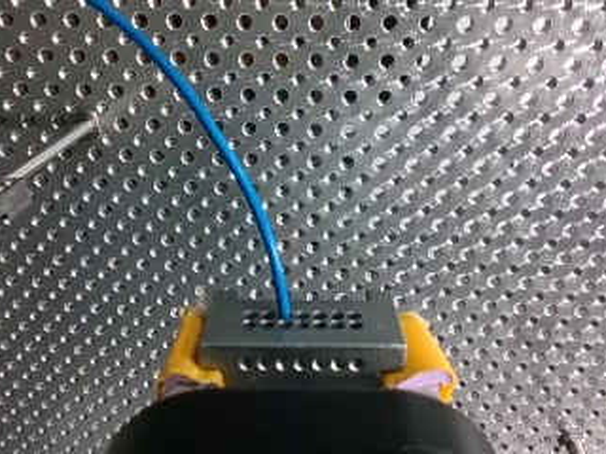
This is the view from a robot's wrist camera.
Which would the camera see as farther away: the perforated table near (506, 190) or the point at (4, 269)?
The point at (4, 269)
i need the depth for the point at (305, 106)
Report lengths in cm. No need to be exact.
34 centimetres
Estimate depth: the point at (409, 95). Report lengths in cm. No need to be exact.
33 centimetres
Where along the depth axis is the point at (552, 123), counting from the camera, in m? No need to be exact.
0.33 metres
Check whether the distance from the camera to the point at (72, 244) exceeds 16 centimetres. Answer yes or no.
Yes
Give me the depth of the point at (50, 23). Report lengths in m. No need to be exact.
0.33 metres
